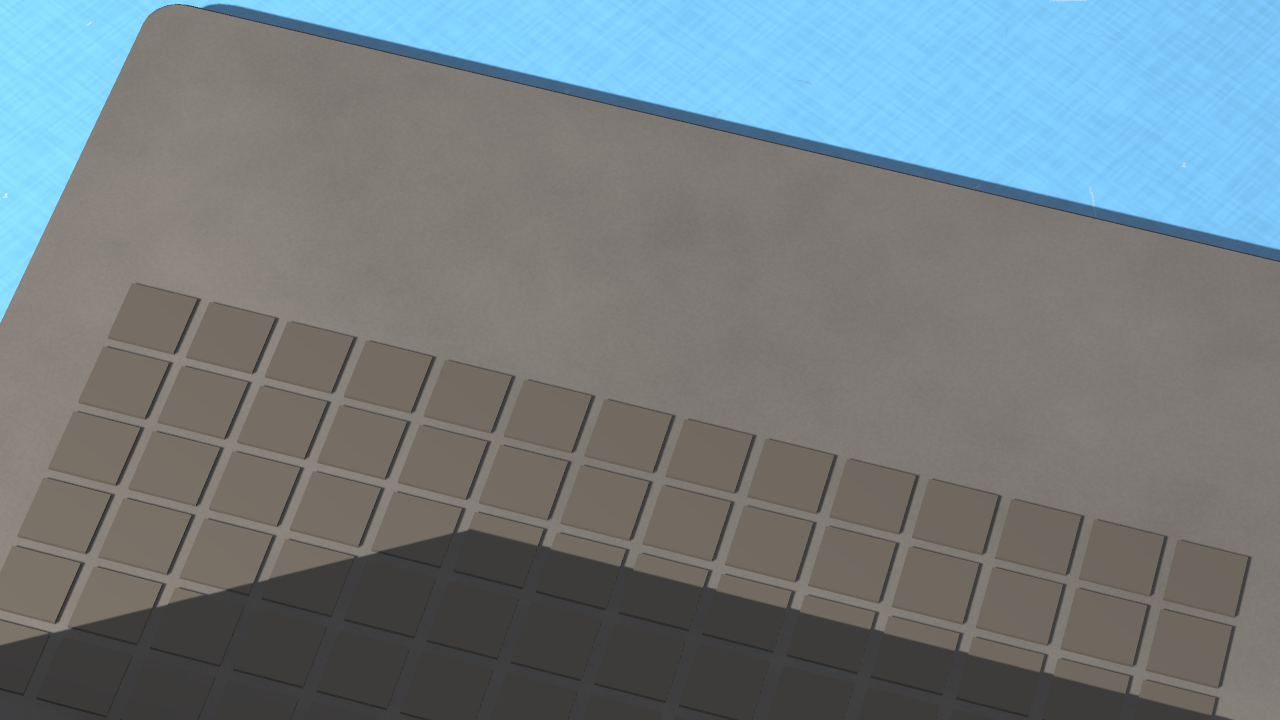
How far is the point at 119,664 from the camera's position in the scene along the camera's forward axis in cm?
85.5

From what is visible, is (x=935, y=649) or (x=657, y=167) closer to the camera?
(x=935, y=649)

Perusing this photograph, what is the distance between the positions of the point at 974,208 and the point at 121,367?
0.204 metres

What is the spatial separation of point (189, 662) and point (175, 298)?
0.323 feet

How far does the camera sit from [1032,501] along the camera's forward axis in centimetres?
88.7

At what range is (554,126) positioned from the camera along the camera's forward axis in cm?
94.8

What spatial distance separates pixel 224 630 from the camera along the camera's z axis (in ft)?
2.825

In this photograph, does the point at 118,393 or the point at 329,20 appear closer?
the point at 118,393

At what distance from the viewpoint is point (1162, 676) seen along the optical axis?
86.1 centimetres

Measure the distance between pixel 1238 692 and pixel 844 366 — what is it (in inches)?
4.71

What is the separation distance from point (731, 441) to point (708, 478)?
0.45 inches

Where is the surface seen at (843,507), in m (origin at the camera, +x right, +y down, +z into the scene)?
(0.045, 0.033, 0.884)

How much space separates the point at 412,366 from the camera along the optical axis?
90.4 centimetres

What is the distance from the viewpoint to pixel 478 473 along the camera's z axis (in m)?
0.888

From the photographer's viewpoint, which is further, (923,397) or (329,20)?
(329,20)

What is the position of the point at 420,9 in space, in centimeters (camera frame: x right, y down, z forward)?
(-5.5, -8.7, 98.5)

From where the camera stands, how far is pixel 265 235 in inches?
36.48

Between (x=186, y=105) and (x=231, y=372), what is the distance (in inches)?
3.17

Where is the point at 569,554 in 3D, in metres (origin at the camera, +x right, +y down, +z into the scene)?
(-0.016, 0.043, 0.875)

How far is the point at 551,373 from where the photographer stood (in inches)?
35.63

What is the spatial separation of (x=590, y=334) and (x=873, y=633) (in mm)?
102
